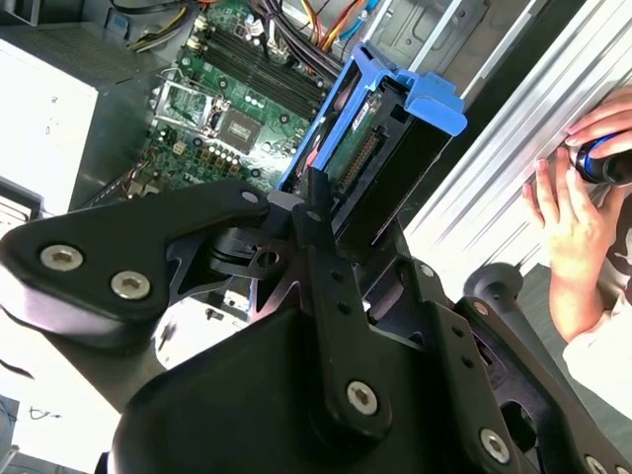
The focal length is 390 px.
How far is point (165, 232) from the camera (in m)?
0.08
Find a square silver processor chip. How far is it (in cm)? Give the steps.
Position in the image: (240, 130)
Endpoints: (222, 123), (256, 139)
Apparent span = √((256 − 222)² + (139 − 123)²) = 38 px
Real span ≈ 4.1 cm
Depth = focal length × real span / apparent span = 390 × 4.1 / 38 = 42.1 cm
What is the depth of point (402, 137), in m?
0.12
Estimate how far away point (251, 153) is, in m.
0.46
